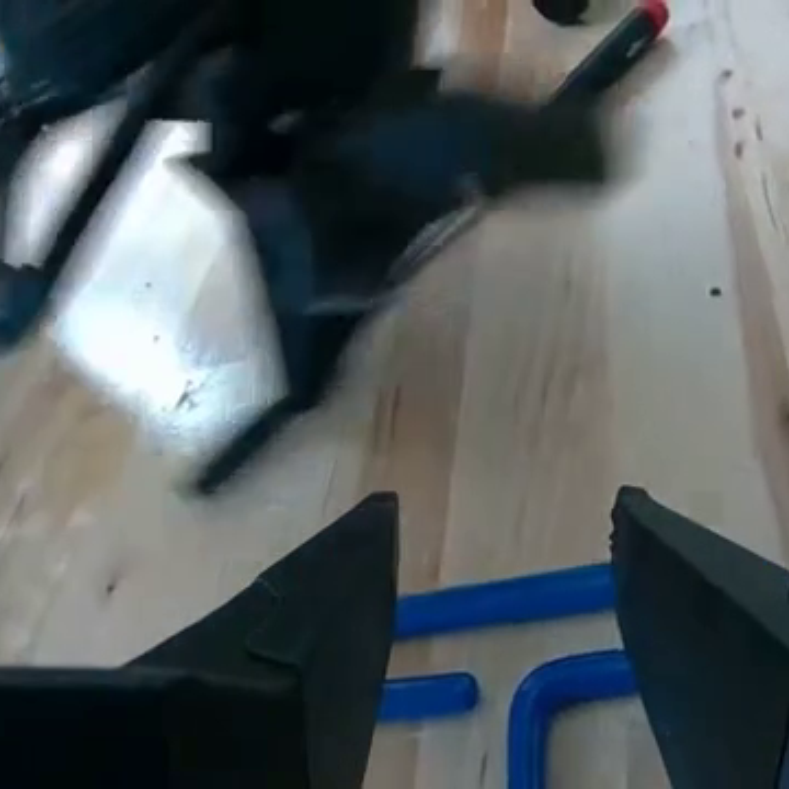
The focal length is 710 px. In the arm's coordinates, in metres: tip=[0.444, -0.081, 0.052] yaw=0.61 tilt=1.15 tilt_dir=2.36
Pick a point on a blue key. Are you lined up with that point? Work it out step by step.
Blue key: pixel (496, 597)
Spot straight below the gripper: (595, 657)
Offset right in the image: about -0.020 m
Offset up in the image: about 0.017 m
Image right, in the arm's axes = (cos(yaw), sin(yaw)) = (cos(0.61), sin(0.61)) = (0.820, 0.573)
Image up, in the arm's axes = (-sin(yaw), cos(yaw)) = (-0.573, 0.820)
Move = offset right * image right + offset up * image up = -0.020 * (0.820, 0.573) + 0.017 * (-0.573, 0.820) = (-0.026, 0.002) m
Goal = tip + move = (0.444, -0.081) + (-0.026, 0.002) = (0.418, -0.079) m
Length of the move = sqrt((-0.026)^2 + 0.002^2) = 0.026 m
Lined up (within 0.02 m)? 0.026 >= 0.02, so no
